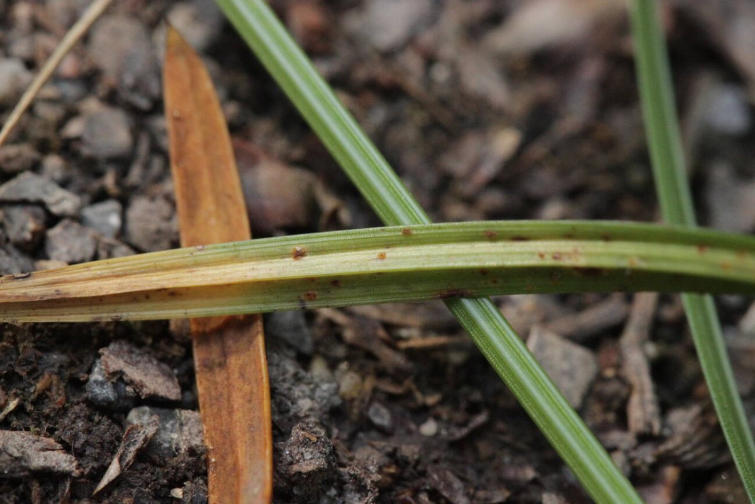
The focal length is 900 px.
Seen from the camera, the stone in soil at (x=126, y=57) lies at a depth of 2.7 inches.
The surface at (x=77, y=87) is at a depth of 2.7 inches.
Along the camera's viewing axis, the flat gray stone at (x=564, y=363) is 2.5 inches out.
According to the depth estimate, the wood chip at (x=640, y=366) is 2.6 inches from the camera.
